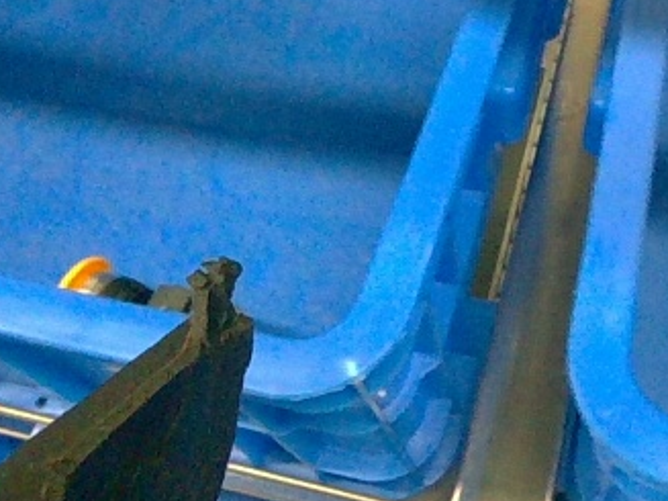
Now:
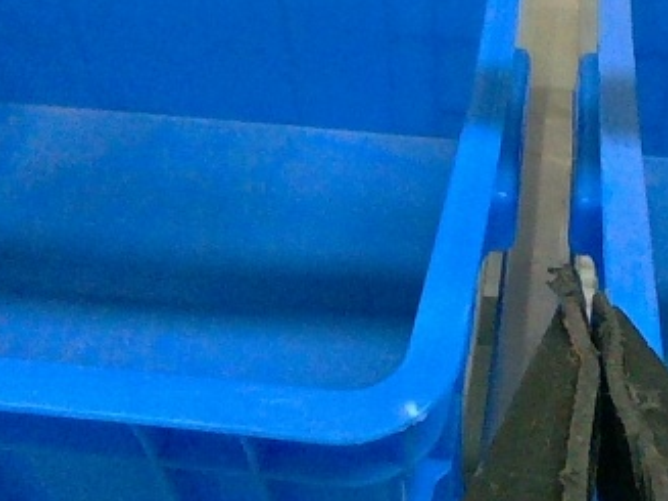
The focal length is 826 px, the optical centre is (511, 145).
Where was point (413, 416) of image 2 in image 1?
[352, 376]
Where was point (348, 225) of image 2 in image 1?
[393, 56]
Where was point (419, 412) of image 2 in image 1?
[359, 371]
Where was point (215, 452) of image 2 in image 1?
hidden
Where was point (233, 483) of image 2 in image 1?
hidden
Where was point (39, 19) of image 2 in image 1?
out of view
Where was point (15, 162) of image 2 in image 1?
out of view
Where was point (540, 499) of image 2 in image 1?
on the gripper
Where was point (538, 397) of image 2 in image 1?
on the gripper
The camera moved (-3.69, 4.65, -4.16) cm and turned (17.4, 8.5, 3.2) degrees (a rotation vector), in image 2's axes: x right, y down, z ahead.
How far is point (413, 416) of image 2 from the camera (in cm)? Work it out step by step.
Match in image 1: (352, 376)
Lens distortion: small
With the camera's turn undone = (352, 376) rotated by (-17.4, -8.5, -3.2) degrees = (207, 716)
Parallax in y = 716 - 416 = 300 px
Pixels from centre = 716 - 145 = 571 px
Depth = (focal length * move down - pixels from centre * move ahead) / parallax = (826 * 4.65 - 571 * (-4.16)) / 300 = (3840.9 - (-2375.36)) / 300 = 6216.26 / 300 = 20.7 cm
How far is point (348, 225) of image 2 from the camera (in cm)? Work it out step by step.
Match in image 1: (393, 56)
Lens distortion: small
With the camera's turn undone = (393, 56) rotated by (-17.4, -8.5, -3.2) degrees = (263, 322)
Parallax in y = 322 - 225 = 97 px
Pixels from centre = 322 - 145 = 177 px
Depth = (focal length * move down - pixels from centre * move ahead) / parallax = (826 * 4.65 - 177 * (-4.16)) / 97 = (3840.9 - (-736.32)) / 97 = 4577.22 / 97 = 47.2 cm
